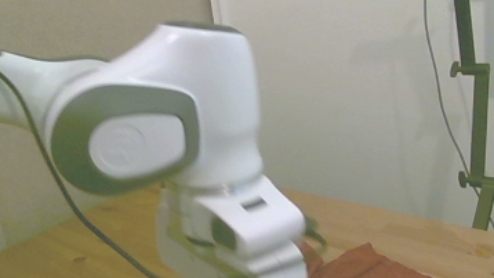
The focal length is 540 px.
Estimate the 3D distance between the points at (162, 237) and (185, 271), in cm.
4.8
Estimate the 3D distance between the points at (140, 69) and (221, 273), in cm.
19.5
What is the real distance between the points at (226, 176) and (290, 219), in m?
0.062
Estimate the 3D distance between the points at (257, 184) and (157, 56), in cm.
13.5
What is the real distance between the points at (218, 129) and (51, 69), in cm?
16.7
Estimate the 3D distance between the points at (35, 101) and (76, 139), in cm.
11.9
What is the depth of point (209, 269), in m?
0.490
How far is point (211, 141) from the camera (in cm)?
42.6
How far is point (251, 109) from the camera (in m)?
0.437
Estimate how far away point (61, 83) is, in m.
0.448
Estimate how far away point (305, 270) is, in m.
0.431
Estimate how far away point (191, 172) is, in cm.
41.8
